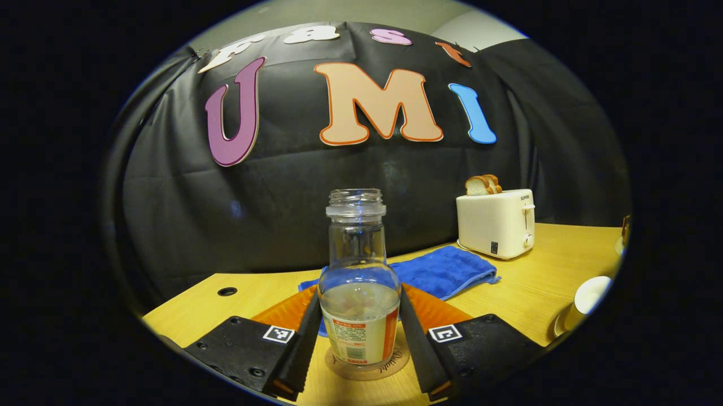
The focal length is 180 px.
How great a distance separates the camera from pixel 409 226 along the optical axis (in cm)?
45.0

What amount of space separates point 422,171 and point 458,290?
329mm

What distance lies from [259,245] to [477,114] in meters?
0.83

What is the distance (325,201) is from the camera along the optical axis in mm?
402

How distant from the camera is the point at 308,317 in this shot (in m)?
0.09

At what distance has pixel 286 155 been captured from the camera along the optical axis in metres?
0.37

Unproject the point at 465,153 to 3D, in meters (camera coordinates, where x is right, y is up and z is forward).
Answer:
(0.315, 0.182, 0.458)

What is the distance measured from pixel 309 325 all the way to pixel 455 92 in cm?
73.9

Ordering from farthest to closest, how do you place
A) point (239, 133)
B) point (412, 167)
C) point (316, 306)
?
point (412, 167)
point (239, 133)
point (316, 306)

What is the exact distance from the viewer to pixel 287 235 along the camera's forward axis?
1.317ft

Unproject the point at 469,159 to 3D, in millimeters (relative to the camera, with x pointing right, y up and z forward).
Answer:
(330, 160, 462)

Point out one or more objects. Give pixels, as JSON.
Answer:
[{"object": "round wooden coaster", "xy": [367, 366]}, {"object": "clear glass water bottle", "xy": [360, 293]}, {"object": "teacup", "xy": [587, 298]}]

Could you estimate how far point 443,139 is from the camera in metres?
0.44

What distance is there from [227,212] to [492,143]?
2.791ft

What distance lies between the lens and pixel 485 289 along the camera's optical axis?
21.6 centimetres

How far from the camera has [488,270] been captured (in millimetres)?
230

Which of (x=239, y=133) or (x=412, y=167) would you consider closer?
(x=239, y=133)
